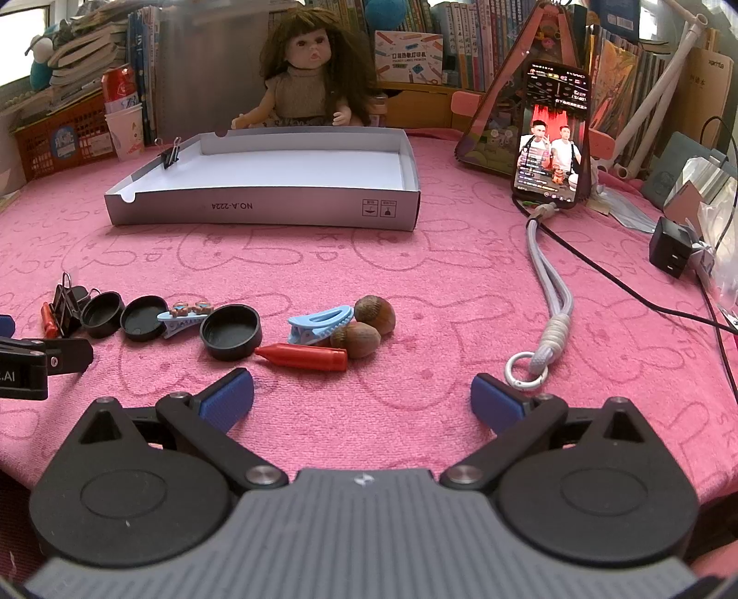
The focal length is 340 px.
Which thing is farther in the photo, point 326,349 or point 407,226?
point 407,226

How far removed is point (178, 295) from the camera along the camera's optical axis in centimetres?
20.3

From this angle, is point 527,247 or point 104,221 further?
point 104,221

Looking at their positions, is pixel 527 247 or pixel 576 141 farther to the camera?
pixel 576 141

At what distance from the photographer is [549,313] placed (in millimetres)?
201

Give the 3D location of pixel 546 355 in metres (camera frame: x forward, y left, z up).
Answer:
(0.157, -0.093, -0.032)

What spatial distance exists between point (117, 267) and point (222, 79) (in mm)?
451

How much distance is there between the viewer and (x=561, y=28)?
253 millimetres

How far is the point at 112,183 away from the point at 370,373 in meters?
0.474

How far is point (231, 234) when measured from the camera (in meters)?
0.263

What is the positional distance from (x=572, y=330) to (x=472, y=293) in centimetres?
7.2

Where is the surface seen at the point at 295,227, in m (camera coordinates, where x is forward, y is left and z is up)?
(0.272, 0.055, 0.053)

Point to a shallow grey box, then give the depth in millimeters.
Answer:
[263, 212], 264 millimeters

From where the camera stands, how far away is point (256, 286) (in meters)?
0.214

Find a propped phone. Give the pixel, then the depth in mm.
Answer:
(551, 138), 306 mm

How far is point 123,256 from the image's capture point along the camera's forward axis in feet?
0.772

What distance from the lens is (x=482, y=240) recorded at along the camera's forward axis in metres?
0.268

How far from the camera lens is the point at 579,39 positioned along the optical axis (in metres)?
0.413

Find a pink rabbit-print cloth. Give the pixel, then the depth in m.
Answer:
[415, 276], 0.227 m

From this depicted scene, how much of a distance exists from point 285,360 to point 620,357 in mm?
198
